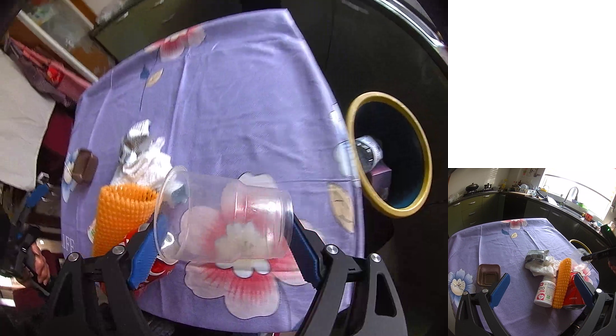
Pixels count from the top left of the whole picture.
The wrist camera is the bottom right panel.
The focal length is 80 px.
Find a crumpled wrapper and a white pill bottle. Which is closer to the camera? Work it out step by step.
Crumpled wrapper: at (537, 256), depth: about 25.2 cm
White pill bottle: at (545, 293), depth: about 17.2 cm
Comparison: 17.2 < 25.2
Closer to the camera: white pill bottle
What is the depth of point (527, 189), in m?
1.112
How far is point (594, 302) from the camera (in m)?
0.053
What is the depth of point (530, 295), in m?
0.197
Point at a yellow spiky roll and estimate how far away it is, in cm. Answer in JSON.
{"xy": [562, 284], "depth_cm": 18.2}
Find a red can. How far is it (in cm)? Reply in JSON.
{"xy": [573, 297], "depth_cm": 16.5}
